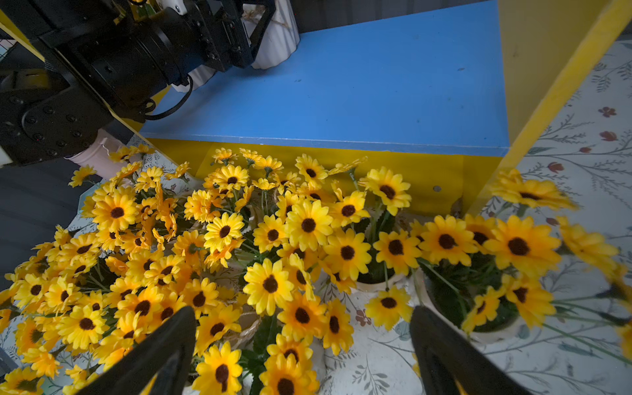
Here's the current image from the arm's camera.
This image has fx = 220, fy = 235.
Relative to my fingertips, how far to the side is the blue board located at (396, 84)?
Roughly 9.6 cm right for the blue board located at (396, 84).

Give the along-axis distance from the fingertip plane to the sunflower located at (523, 247).
About 5.2 cm, forward only.

How should I move, left or right, to get my gripper in line with the sunflower located at (523, 247)?
Looks like right.

my fingertips and the white ribbed pot located at (279, 41), less than 70 cm apart?
yes

Tell me how much farther the gripper must advance to line up with the blue board located at (396, 84).
Around 20.6 cm forward.

